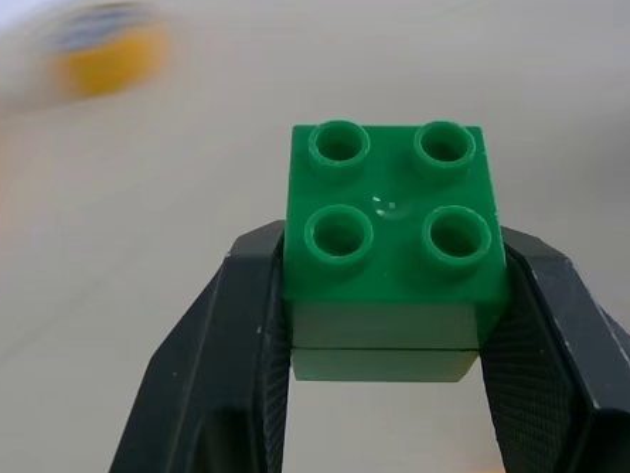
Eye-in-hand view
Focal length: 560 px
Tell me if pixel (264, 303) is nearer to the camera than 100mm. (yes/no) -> Yes.
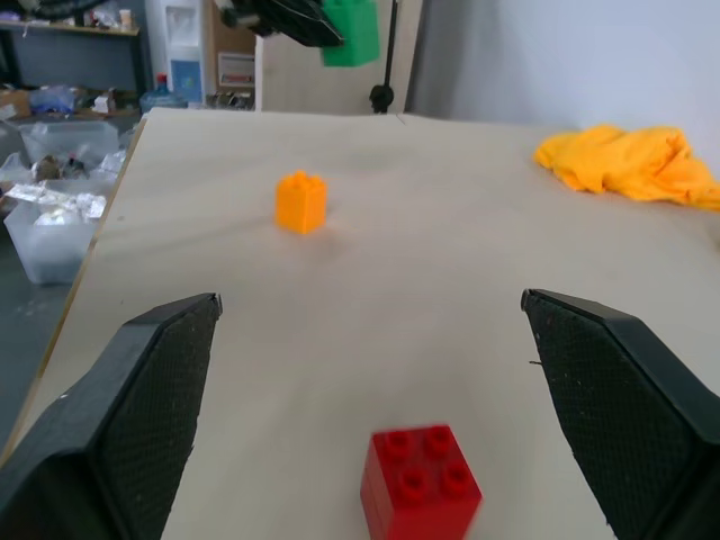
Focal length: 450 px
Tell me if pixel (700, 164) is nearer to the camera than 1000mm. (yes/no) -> Yes.
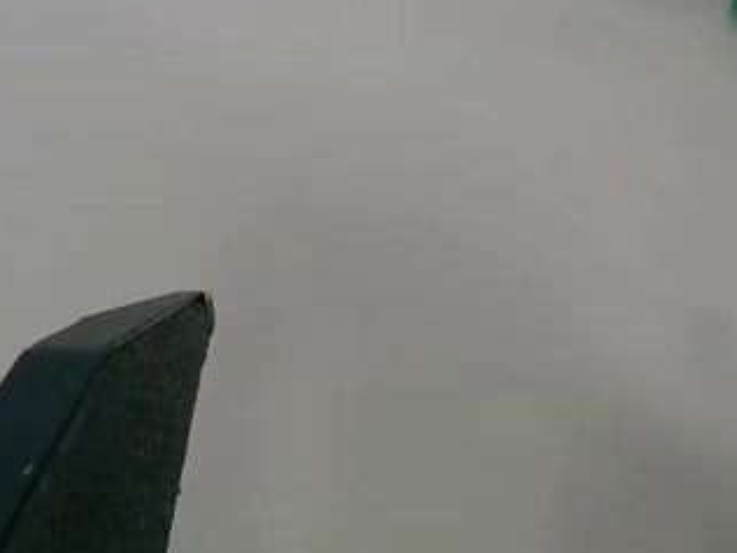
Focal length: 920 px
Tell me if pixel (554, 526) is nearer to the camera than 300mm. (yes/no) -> Yes.
